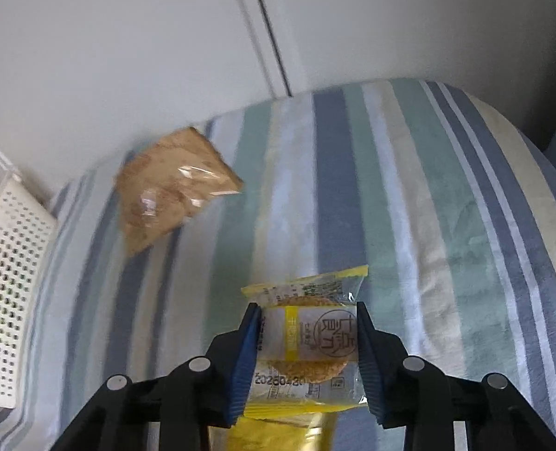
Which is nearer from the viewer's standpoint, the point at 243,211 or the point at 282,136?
the point at 243,211

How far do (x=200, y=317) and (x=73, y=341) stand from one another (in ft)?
0.478

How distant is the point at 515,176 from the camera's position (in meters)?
0.163

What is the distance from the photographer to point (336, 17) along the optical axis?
0.689 feet

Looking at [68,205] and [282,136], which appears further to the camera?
[68,205]

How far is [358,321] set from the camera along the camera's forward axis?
0.106 meters

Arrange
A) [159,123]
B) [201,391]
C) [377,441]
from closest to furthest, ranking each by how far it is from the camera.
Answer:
[201,391] → [377,441] → [159,123]

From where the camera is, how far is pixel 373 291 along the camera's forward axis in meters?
0.155

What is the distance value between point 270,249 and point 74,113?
30.0 centimetres

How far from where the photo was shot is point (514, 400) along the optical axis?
46 millimetres

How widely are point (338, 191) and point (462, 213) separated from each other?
8.9cm

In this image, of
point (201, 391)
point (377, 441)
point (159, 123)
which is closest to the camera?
point (201, 391)

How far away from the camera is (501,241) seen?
5.65 inches

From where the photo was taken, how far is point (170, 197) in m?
0.206

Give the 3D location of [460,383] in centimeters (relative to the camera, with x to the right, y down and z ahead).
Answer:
(5.5, 4.8, 6.4)

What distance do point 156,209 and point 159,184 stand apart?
0.019m

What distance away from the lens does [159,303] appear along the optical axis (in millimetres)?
191

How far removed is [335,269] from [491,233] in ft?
0.356

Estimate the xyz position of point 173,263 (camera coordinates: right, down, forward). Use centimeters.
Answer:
(-8.0, 2.8, 20.7)

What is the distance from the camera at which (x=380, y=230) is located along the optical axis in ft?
0.573

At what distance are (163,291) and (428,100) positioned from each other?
0.944ft

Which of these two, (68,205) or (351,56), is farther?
(68,205)

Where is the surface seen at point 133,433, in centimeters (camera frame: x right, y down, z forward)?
(-4.1, 5.5, 5.5)
